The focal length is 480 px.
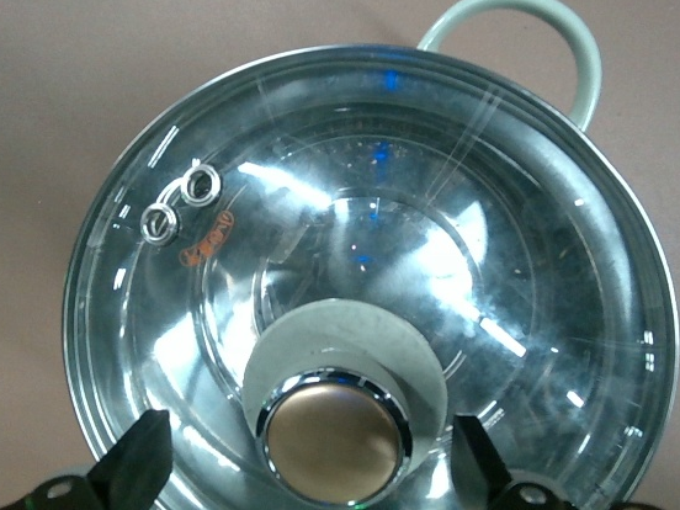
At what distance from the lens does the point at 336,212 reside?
0.201 m

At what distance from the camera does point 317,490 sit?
0.433ft

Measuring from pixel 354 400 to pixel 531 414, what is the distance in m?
0.111

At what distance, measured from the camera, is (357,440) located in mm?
128

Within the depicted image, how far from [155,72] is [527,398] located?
0.288 m

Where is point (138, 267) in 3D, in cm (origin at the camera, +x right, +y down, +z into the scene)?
(-8.1, 0.5, 19.3)

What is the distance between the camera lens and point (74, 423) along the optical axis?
359 millimetres

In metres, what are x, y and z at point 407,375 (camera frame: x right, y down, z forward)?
(0.021, 0.037, 0.146)

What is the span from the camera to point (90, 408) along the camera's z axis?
0.651 ft

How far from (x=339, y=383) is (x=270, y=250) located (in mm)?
89

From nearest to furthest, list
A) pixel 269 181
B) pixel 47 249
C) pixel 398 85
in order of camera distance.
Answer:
pixel 398 85 → pixel 269 181 → pixel 47 249

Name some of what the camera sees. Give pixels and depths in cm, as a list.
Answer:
- lid knob (333, 436): 12.9 cm

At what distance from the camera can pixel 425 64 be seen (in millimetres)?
162

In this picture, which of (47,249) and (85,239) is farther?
(47,249)

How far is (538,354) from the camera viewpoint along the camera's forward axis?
0.197m

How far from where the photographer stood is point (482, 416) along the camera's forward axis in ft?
0.689

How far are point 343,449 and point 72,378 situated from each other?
131mm

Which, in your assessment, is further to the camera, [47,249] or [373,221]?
[47,249]
